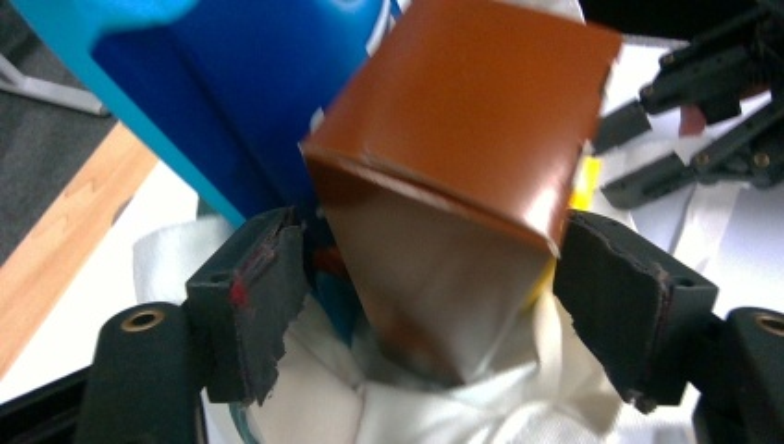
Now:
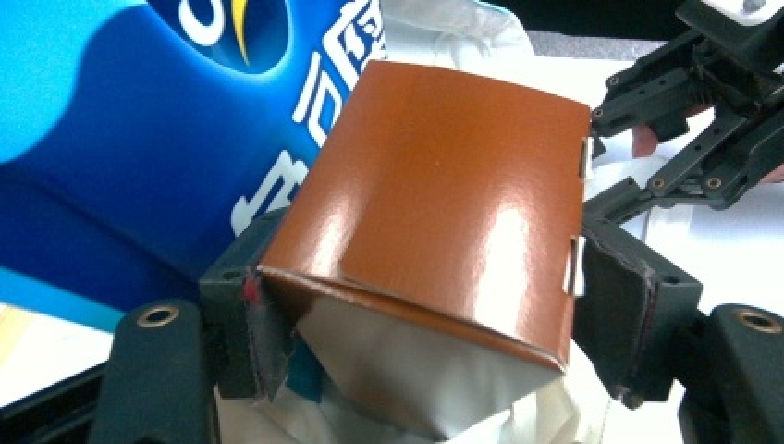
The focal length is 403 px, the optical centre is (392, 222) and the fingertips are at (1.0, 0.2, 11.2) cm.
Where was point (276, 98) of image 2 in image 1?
[356, 26]
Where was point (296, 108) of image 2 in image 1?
[368, 38]
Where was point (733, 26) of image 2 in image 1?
out of view
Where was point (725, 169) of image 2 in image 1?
[775, 147]
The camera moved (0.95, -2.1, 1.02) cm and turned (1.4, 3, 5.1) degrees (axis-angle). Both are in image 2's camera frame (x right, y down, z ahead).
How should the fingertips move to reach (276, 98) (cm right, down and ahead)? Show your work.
In image 1: (356, 26)
Lens distortion: small
With the camera's turn undone = (356, 26) rotated by (-1.4, -3, -5.1) degrees = (318, 42)
Shift in y = 42 - 98 = -56 px
Pixels from centre = 42 - 222 = -180 px
Depth = (focal length * move down - pixels from centre * move ahead) / shift = (403 * (-2.1) - (-180) * 1.02) / (-56) = (-846.3 - (-183.6)) / (-56) = -662.7 / (-56) = 11.8 cm
Right of the camera = (x - centre x) * depth / focal length = (276 - 392) * 11.8 / 403 = -3.4 cm
Down from the camera = (y - centre y) * depth / focal length = (98 - 222) * 11.8 / 403 = -3.6 cm
From the fingertips = (right, down, depth) - fingertips = (-3.4, -3.6, 11.8) - (1.0, 0.2, 11.2) = (-4.4, -3.8, 0.6) cm
Between the fingers? no
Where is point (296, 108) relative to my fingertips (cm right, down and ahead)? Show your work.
In image 1: (368, 38)
Lens distortion: small
With the camera's turn undone = (368, 38) rotated by (-1.4, -3, -5.1) degrees = (331, 53)
Shift in y = 53 - 108 = -55 px
Pixels from centre = 53 - 222 = -169 px
Depth = (focal length * move down - pixels from centre * move ahead) / shift = (403 * (-2.1) - (-169) * 1.02) / (-55) = (-846.3 - (-172.38)) / (-55) = -673.92 / (-55) = 12.3 cm
Right of the camera = (x - centre x) * depth / focal length = (296 - 392) * 12.3 / 403 = -2.9 cm
Down from the camera = (y - centre y) * depth / focal length = (108 - 222) * 12.3 / 403 = -3.5 cm
From the fingertips = (right, down, depth) - fingertips = (-2.9, -3.5, 12.3) - (1.0, 0.2, 11.2) = (-3.9, -3.7, 1.1) cm
Between the fingers? no
